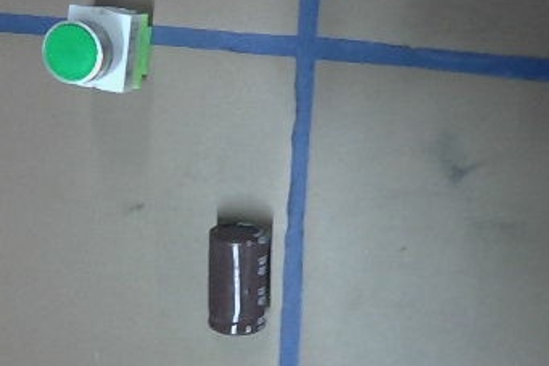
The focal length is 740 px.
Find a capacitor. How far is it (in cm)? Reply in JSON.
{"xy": [240, 245], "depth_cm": 36.6}
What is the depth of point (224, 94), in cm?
37.6
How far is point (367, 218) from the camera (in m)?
0.38
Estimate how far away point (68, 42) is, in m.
0.32
